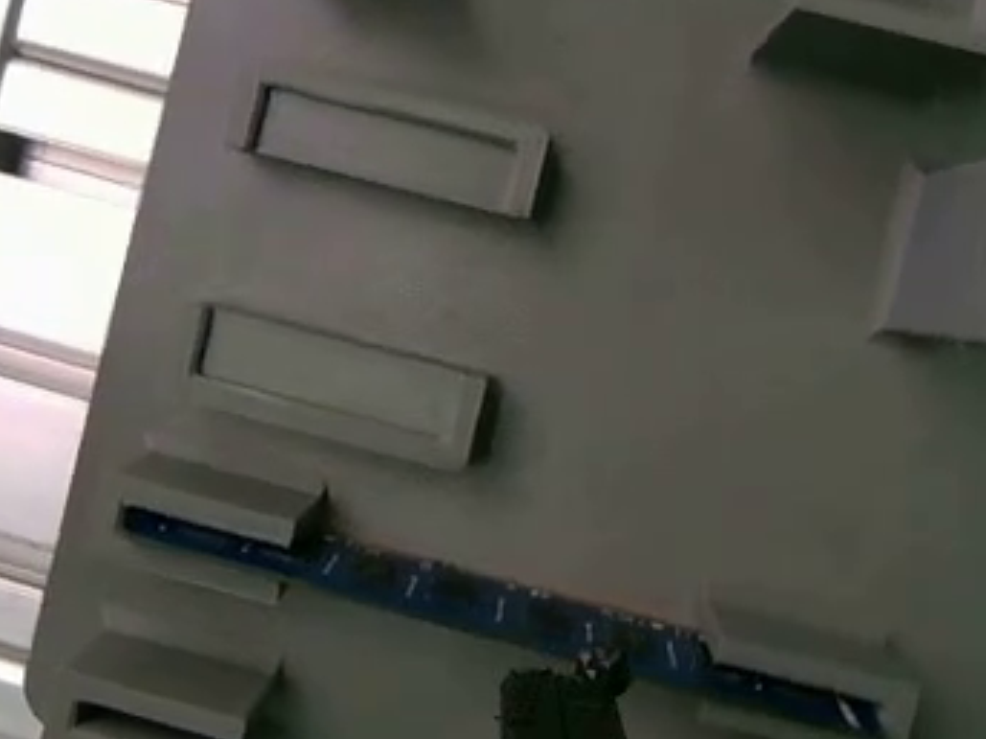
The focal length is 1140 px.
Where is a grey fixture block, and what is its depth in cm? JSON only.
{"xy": [470, 156], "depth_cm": 20.9}
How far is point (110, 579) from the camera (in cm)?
22.2
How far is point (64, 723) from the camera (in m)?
0.198
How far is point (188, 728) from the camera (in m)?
0.197
